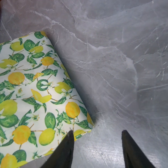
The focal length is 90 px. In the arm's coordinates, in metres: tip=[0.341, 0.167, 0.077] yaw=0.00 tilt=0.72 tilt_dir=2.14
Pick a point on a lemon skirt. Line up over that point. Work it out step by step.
Lemon skirt: pixel (17, 94)
Spot straight below the gripper: (114, 119)
Offset right in the picture ~ -0.145 m
Offset up in the picture ~ 0.038 m
Picture right, in the arm's axes = (cos(yaw), sin(yaw)) = (cos(0.00), sin(0.00)) = (1.000, 0.000)
Picture up, in the arm's axes = (-sin(yaw), cos(yaw)) = (0.000, 1.000)
Move = offset right * picture right + offset up * picture up = -0.145 * (1.000, 0.000) + 0.038 * (0.000, 1.000) = (-0.145, 0.038) m
New position = tip + move = (0.341, 0.167) + (-0.145, 0.038) = (0.196, 0.205) m
Distance to move = sqrt((-0.145)**2 + 0.038**2) = 0.150 m
Lined up already (within 0.02 m)? 0.150 >= 0.02, so no
